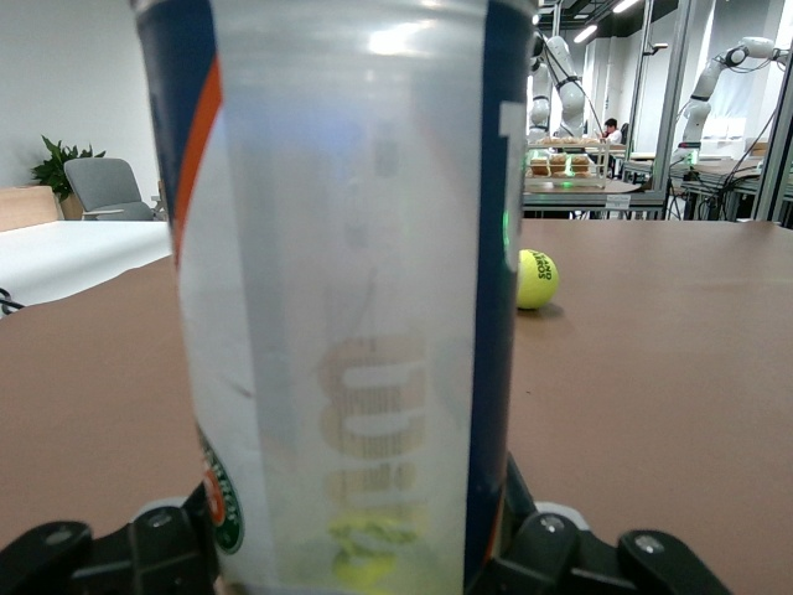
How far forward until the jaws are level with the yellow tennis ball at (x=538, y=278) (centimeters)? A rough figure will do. 35
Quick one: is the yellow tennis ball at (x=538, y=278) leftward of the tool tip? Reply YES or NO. NO
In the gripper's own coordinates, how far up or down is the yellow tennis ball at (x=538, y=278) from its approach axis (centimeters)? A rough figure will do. 6 up
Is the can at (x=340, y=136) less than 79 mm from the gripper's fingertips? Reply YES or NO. NO
